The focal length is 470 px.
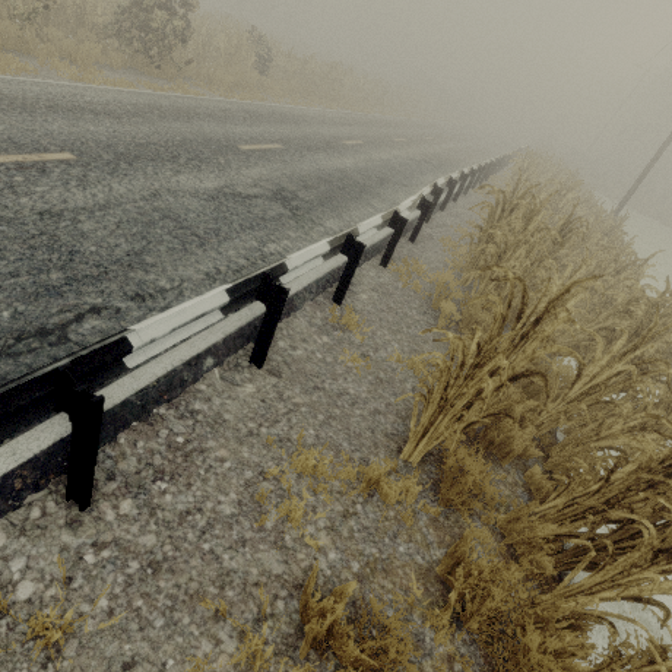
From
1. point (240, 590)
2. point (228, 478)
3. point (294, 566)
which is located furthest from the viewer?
point (228, 478)

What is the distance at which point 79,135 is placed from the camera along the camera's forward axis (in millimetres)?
7174

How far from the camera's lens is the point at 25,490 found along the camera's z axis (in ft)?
9.07

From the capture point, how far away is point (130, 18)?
14136 mm

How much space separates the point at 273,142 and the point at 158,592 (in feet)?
35.2

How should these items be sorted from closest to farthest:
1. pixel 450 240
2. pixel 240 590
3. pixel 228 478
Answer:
pixel 240 590, pixel 228 478, pixel 450 240

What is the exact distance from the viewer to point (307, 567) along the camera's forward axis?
3.08 metres

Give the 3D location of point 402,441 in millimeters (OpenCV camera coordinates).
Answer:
(632, 1008, 4445)

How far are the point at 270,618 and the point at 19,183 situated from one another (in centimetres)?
530

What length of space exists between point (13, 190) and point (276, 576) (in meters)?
4.92

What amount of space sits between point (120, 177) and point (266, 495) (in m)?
5.18

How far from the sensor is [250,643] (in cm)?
256

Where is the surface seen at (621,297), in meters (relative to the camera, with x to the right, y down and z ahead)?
(4.52, -0.61, 7.38)

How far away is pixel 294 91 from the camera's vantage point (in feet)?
71.8

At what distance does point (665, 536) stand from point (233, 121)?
469 inches

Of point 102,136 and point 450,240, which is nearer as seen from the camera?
point 102,136

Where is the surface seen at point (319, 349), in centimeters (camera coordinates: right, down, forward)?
(-19, 16, 521)

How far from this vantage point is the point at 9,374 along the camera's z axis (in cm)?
324

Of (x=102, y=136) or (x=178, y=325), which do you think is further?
(x=102, y=136)

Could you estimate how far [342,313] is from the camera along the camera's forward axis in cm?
607

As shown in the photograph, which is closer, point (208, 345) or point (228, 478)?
point (228, 478)
